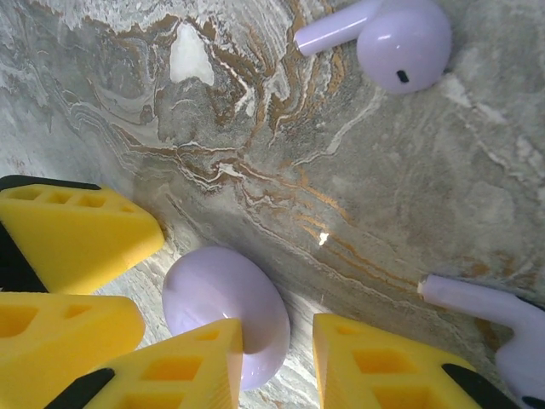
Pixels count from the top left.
Tell me the distance between point column 459, row 108 and the earbuds at column 400, row 43.
=> 2 centimetres
How far is it from point column 99, row 141 over to point column 53, row 20?
=> Around 6 centimetres.
Estimate the distance from the camera to the earbuds at column 400, row 43.
=> Roughly 6 centimetres.
which one closer to camera, point column 208, row 37 or point column 99, row 141?
=> Pretty sure it's point column 208, row 37.
